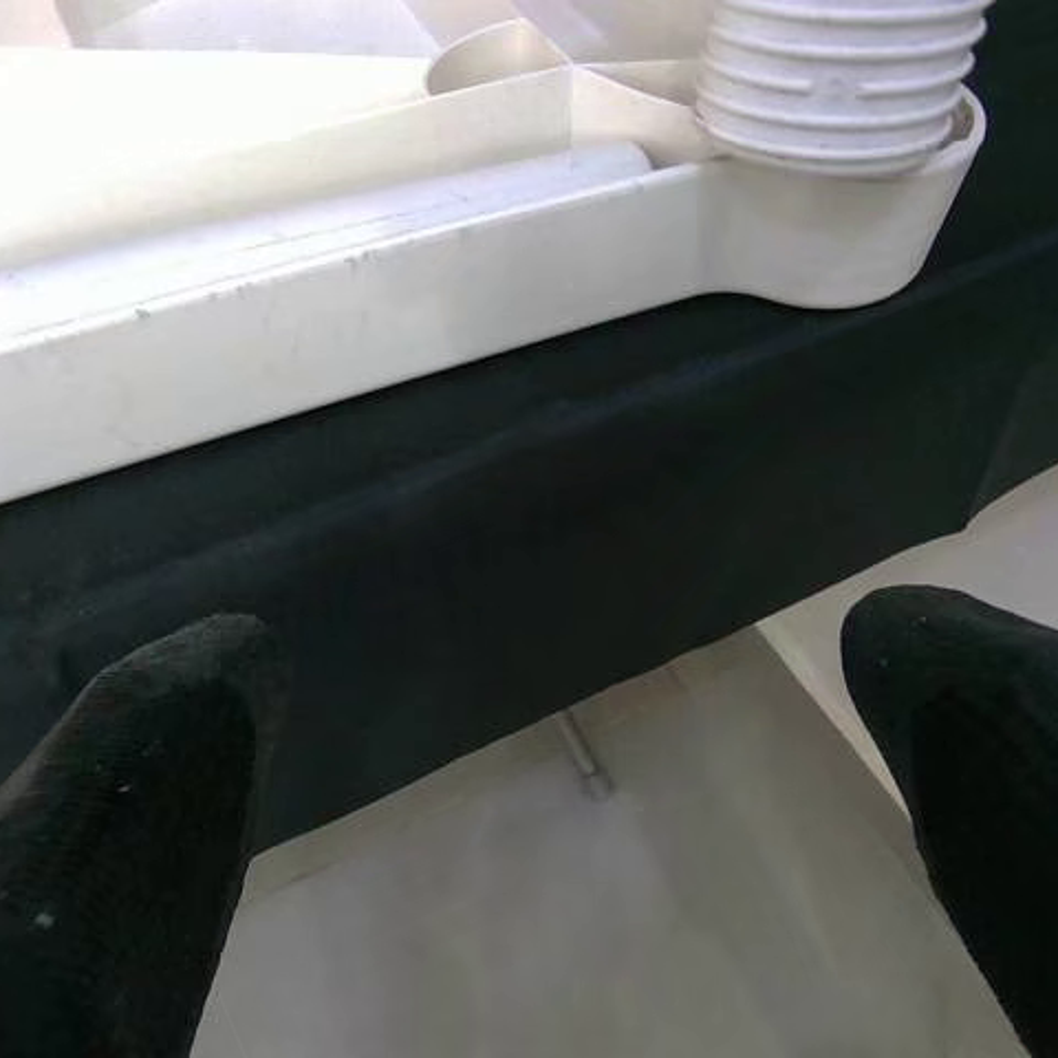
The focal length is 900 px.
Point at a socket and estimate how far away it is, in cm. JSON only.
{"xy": [834, 133], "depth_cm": 16.6}
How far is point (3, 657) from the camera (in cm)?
17.1
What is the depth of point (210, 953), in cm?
7.6
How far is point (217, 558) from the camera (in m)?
0.182
